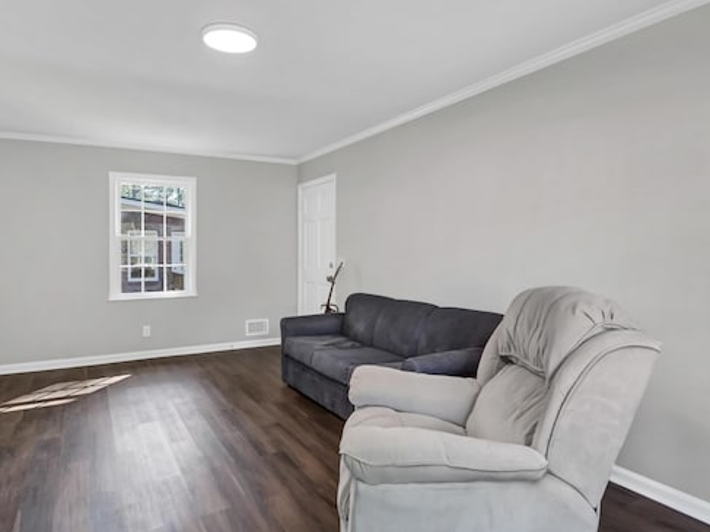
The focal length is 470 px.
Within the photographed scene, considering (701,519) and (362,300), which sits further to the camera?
(362,300)

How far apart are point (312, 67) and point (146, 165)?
3.09 meters

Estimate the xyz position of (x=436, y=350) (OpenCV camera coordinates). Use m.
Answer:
(0.57, 0.60, 3.30)

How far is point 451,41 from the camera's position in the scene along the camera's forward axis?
8.88 ft

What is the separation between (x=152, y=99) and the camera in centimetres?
361

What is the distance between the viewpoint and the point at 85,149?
4.94m

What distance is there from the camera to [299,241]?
618 cm

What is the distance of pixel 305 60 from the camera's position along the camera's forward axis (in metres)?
2.91

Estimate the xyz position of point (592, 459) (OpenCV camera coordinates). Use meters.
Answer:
(0.77, 0.63, 1.54)

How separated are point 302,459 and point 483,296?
171 centimetres

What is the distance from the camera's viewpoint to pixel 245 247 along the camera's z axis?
590 cm

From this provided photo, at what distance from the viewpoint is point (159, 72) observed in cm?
306

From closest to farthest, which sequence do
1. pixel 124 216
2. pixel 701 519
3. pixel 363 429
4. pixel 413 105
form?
1. pixel 363 429
2. pixel 701 519
3. pixel 413 105
4. pixel 124 216

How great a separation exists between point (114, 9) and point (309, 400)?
3.05 m

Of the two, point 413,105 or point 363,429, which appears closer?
point 363,429

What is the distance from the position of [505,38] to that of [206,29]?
1674mm

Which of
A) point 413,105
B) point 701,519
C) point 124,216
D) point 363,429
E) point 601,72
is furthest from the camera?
point 124,216

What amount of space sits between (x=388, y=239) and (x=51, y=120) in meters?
3.30

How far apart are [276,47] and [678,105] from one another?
2154mm

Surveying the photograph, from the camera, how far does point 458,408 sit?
2217 mm

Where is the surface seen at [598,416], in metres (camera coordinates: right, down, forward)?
(0.79, 0.49, 1.54)

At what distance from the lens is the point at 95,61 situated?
2.86 m

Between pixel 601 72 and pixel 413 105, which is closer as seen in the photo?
pixel 601 72
